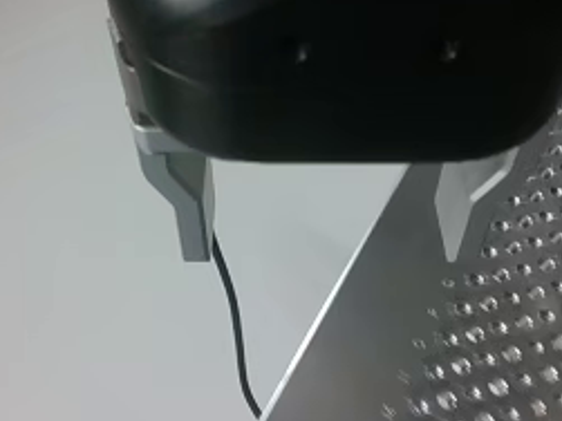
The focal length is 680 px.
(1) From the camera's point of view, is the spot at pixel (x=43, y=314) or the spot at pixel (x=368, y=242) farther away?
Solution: the spot at pixel (x=43, y=314)
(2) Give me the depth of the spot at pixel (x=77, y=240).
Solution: approximately 62.8cm
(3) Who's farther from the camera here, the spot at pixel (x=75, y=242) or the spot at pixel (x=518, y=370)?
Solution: the spot at pixel (x=75, y=242)
